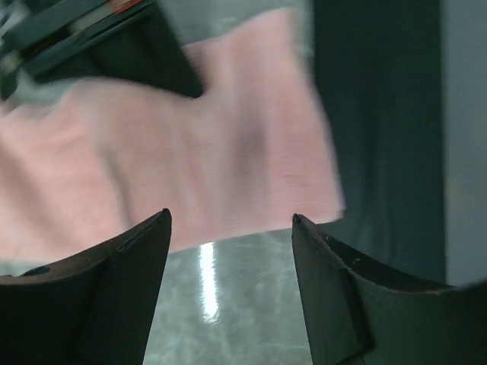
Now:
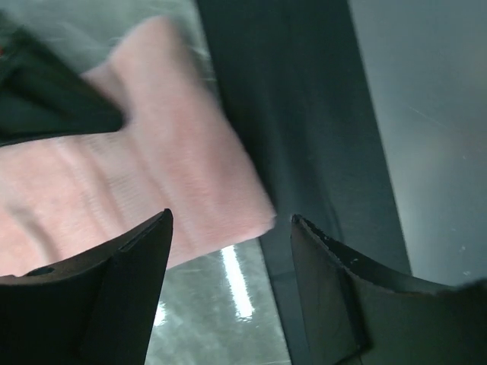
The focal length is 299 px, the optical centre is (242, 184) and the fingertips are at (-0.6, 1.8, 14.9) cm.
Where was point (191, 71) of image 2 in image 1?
[291, 60]
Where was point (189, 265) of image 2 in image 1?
[246, 239]
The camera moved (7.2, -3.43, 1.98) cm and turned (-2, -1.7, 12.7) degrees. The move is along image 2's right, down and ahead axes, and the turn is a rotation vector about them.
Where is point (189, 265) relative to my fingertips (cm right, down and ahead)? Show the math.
Same point in image 1: (246, 239)
Lens distortion: small
Without the rotation = (246, 239) rotated by (2, 1.7, -12.7) degrees = (266, 225)
Shift in x = 266 - 189 = 77 px
Pixels from centre = 266 - 242 = 24 px
Depth = (focal length * move right - pixels from centre * move ahead) / shift = (299 * 7.2 - 24 * 1.98) / 77 = (2152.8 - 47.52) / 77 = 2105.28 / 77 = 27.3 cm
Right of the camera = (x - centre x) * depth / focal length = (189 - 242) * 27.3 / 299 = -4.8 cm
Down from the camera = (y - centre y) * depth / focal length = (265 - 184) * 27.3 / 299 = 7.4 cm
Offset = (right, down, depth) - fingertips = (-4.8, 7.4, 27.3) - (-0.6, 1.8, 14.9) = (-4.2, 5.6, 12.4) cm
If I closed now, would that point be between the fingertips? no
